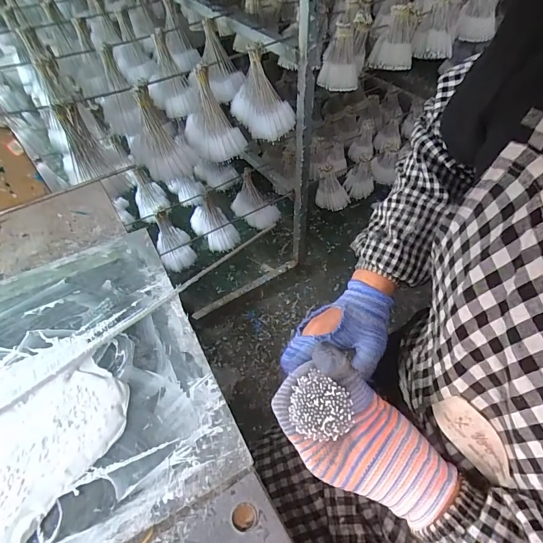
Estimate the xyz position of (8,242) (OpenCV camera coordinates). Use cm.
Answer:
(-36.6, -4.1, 51.1)

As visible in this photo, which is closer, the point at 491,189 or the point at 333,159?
the point at 491,189

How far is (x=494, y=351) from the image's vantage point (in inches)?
8.20

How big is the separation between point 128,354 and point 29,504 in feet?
0.483

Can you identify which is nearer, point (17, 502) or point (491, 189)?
point (491, 189)

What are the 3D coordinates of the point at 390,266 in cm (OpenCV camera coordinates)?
(13.0, -0.5, 40.2)

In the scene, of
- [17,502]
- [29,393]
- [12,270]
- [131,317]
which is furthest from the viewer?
[12,270]

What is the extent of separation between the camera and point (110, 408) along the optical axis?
1.157ft

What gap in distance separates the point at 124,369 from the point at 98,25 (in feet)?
4.004

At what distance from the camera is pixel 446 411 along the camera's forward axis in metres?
0.248

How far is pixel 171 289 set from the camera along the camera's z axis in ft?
1.456

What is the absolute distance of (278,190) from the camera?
3.891 ft

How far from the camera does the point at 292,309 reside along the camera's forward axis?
123.5 centimetres

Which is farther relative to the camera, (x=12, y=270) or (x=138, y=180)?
(x=138, y=180)

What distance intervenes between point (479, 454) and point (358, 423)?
0.082 m

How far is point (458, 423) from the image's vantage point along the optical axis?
0.802 feet

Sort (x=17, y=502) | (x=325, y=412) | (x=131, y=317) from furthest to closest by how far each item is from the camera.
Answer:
(x=131, y=317), (x=17, y=502), (x=325, y=412)

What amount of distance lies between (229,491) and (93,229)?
0.395 m

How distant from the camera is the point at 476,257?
0.215 metres

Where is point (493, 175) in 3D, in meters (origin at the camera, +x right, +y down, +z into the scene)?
(0.124, -0.053, 0.207)

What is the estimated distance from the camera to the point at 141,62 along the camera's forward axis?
108.3 cm

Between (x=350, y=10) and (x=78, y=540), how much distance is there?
1.214m

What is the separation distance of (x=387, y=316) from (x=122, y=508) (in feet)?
1.008
